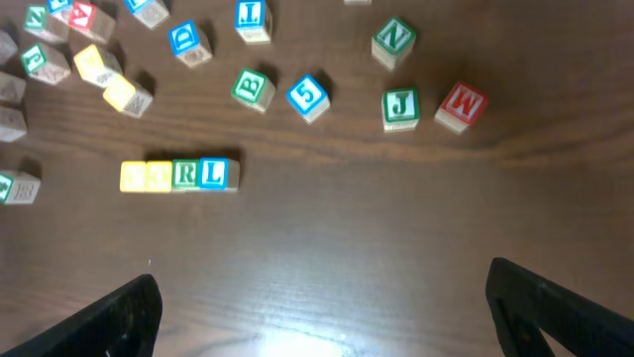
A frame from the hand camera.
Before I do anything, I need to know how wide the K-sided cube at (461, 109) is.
The K-sided cube at (461, 109): about 3.1 centimetres.

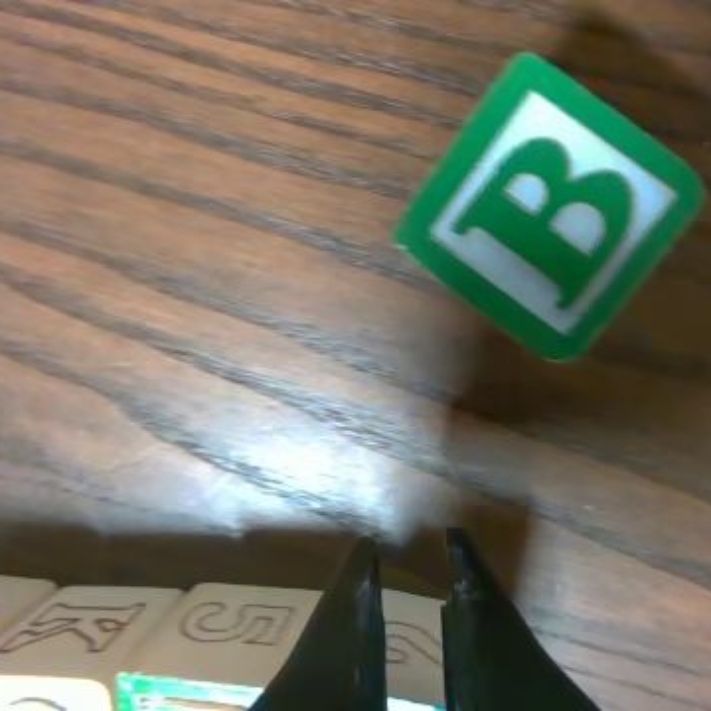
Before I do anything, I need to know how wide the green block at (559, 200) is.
The green block at (559, 200): about 3.0 centimetres.

